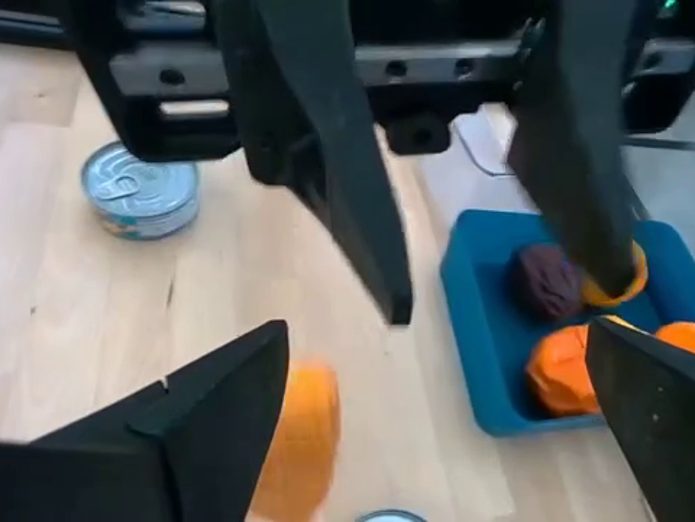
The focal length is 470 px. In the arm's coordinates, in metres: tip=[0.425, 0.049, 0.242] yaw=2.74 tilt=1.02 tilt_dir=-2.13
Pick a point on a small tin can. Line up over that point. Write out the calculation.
Small tin can: at (142, 195)
Spot straight below the gripper: (314, 512)
Gap right in the picture: about -0.164 m
Gap up in the picture: about 0.210 m
Picture right, in the arm's axes = (cos(yaw), sin(yaw)) = (cos(2.74), sin(2.74)) = (-0.920, 0.391)
Picture up, in the arm's axes = (-sin(yaw), cos(yaw)) = (-0.391, -0.920)
Move = gap right * picture right + gap up * picture up = -0.164 * (-0.920, 0.391) + 0.210 * (-0.391, -0.920) = (0.069, -0.257) m
New position = tip + move = (0.425, 0.049) + (0.069, -0.257) = (0.494, -0.208) m
Length of the move = sqrt(0.069^2 + (-0.257)^2) = 0.266 m
Lined up already (within 0.02 m)? 0.266 >= 0.02, so no
